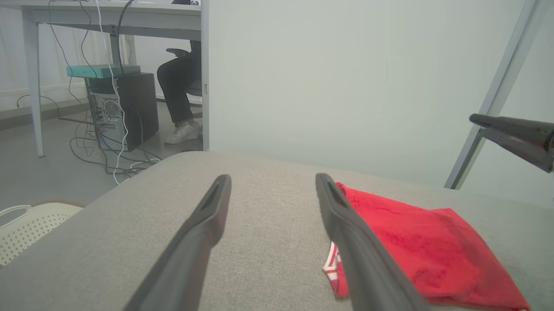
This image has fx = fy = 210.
How long would a straight line from the surface at (393, 115) to the surface at (345, 138) be, in centimeters? Roughly is fine. Number only. -> 18
Can you see whether the surface at (402, 279) or the surface at (71, 187) is farther from the camera? -> surface at (71, 187)
need distance the surface at (71, 187) to the surface at (360, 72)
Measure in centimeters. Roughly is fine. Number only. -> 142
How far does the camera sit from the surface at (421, 255), in centimeters? Roughly is fine. Number only. -> 24
